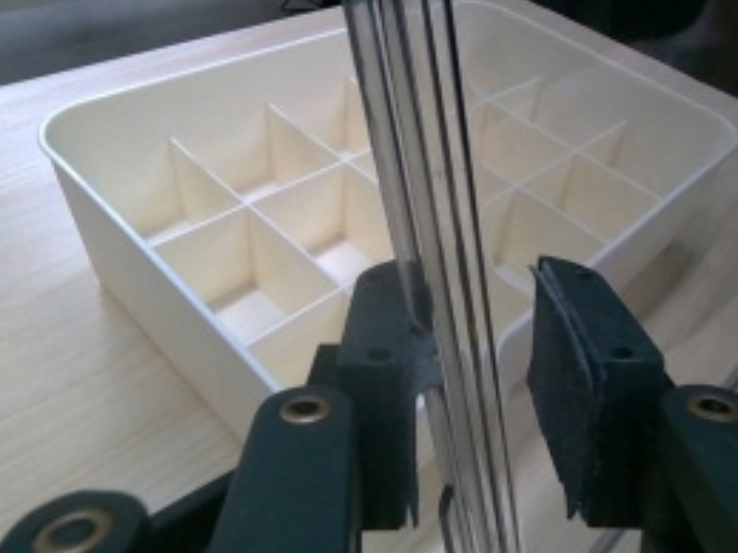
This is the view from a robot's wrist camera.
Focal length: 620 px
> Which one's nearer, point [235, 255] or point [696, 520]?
point [696, 520]
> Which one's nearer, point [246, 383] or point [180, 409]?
point [246, 383]
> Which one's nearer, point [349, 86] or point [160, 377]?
point [160, 377]
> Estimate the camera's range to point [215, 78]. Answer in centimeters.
30.4
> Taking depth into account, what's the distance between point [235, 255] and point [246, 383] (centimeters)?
10.3
